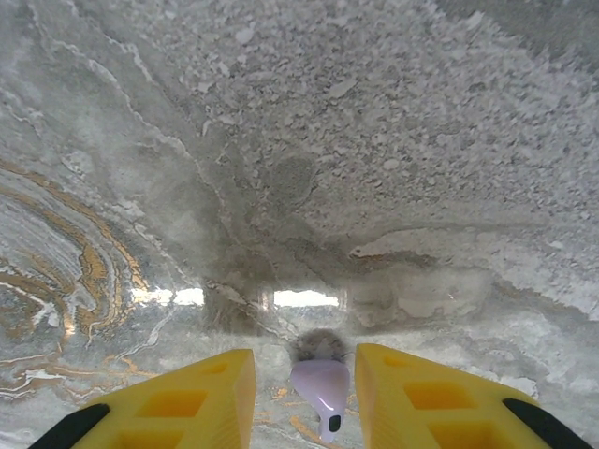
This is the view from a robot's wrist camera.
Operator: Quick one: depth of the loose purple earbud near [320, 385]? In centimetres, please. Format: JSON
Robot: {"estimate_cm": 9.9}
Operator: So how far is the desk near [393, 140] from the loose purple earbud near [320, 385]? In centimetres, please. Format: JSON
Robot: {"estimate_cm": 6.7}
Operator: Figure out whether the spot at pixel [458, 424] or the spot at pixel [178, 308] is nearer the camera. Format: JSON
Robot: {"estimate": "spot at pixel [458, 424]"}
Operator: camera to the desk near [393, 140] distance pls
In centimetres, please. Format: JSON
Robot: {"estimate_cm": 8.3}
Operator: Distance of the spot at pixel [178, 308] relative to the spot at pixel [324, 276]? In centimetres, please. Format: JSON
Robot: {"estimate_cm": 4.1}
Operator: At what distance from the camera does the spot at pixel [378, 306] appear? In centimetres, please. Format: JSON
Robot: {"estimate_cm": 9.9}
